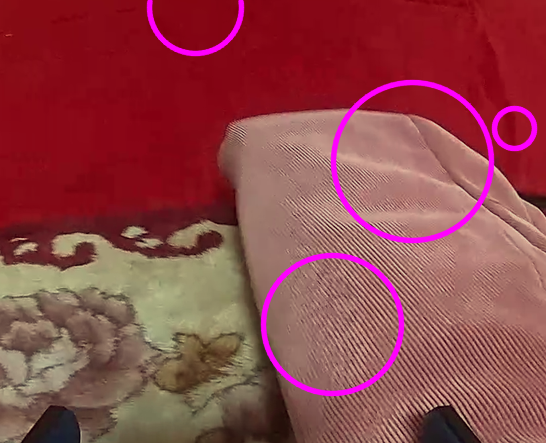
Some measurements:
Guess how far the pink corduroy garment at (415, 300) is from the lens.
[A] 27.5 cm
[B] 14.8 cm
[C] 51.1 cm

B

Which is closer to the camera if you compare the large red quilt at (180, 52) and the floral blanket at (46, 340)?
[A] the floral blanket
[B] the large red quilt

A

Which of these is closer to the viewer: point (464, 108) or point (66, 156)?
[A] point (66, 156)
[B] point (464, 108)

A

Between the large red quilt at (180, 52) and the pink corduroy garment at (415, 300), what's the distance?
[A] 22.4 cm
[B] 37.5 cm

B

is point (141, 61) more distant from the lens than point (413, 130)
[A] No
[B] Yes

B

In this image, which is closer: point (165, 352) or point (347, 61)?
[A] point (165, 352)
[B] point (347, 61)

A

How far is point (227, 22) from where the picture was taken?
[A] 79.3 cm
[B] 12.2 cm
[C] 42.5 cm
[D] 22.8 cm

C

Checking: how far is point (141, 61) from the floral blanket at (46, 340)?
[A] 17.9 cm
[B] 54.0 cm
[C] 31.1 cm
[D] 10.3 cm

C

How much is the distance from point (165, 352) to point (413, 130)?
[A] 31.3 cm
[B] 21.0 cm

B

